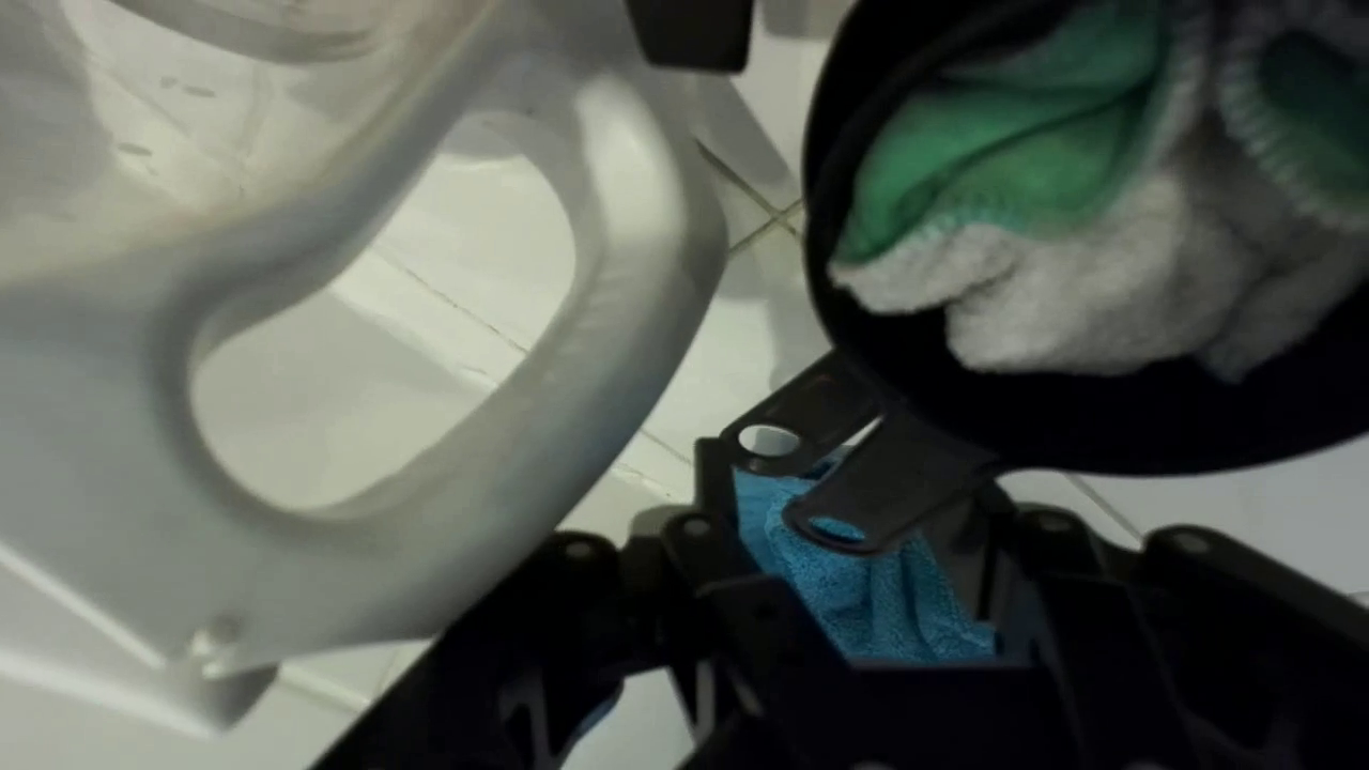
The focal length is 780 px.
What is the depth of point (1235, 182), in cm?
9.8
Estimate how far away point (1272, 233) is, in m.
0.103
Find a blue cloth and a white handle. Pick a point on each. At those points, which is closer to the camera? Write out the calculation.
Blue cloth: at (881, 600), depth ~ 29.9 cm
White handle: at (220, 581), depth ~ 7.4 cm
Comparison: 7.4 < 29.9
Answer: white handle
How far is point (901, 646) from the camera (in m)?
0.300
